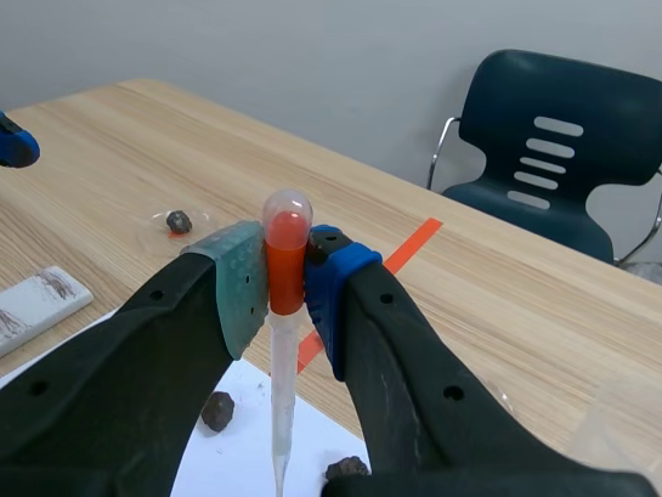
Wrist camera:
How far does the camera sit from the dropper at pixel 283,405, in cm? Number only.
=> 14.1
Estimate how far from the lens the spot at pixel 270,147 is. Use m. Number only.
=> 0.741
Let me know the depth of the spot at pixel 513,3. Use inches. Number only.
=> 40.8
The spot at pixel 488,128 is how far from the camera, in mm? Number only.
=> 1151
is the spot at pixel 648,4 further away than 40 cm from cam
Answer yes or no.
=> Yes
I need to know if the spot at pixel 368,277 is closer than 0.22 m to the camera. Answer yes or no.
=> Yes
